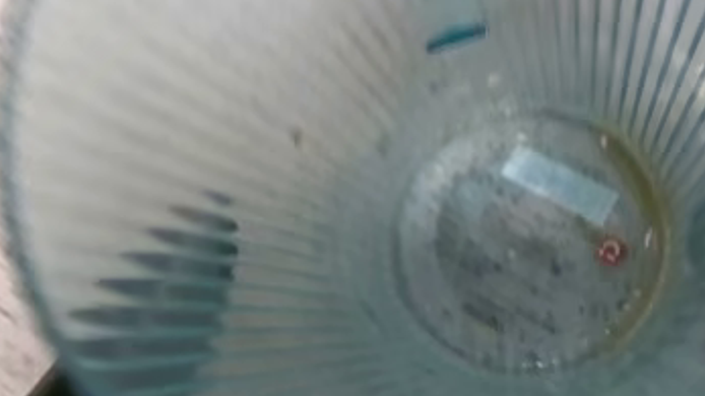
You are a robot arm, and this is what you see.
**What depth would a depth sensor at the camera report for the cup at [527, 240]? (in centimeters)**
14.7

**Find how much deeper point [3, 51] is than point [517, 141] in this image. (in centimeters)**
8.0

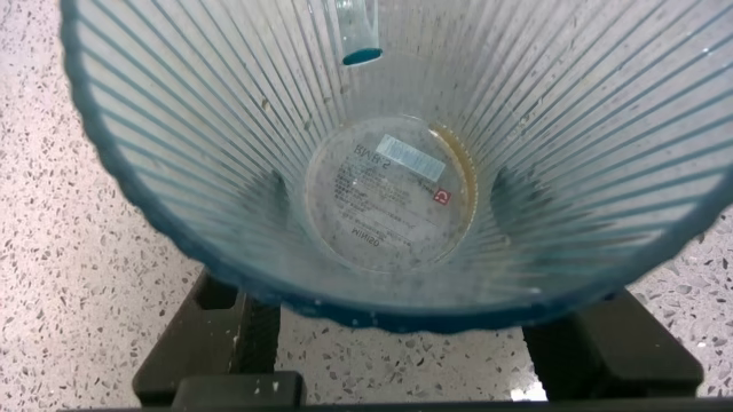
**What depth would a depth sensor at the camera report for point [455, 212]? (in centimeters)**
14.3

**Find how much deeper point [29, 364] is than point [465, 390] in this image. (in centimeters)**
5.3

